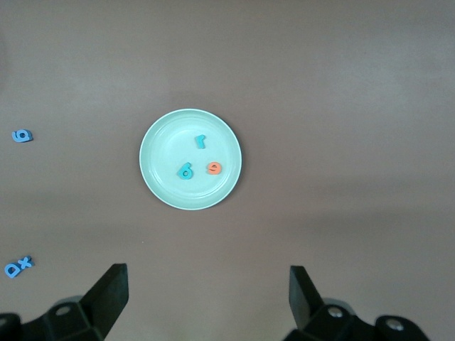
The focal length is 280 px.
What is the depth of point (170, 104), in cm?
54.1
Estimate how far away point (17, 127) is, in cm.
55.3
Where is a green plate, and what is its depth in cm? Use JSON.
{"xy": [167, 138], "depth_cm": 54.5}
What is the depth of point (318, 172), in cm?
55.9
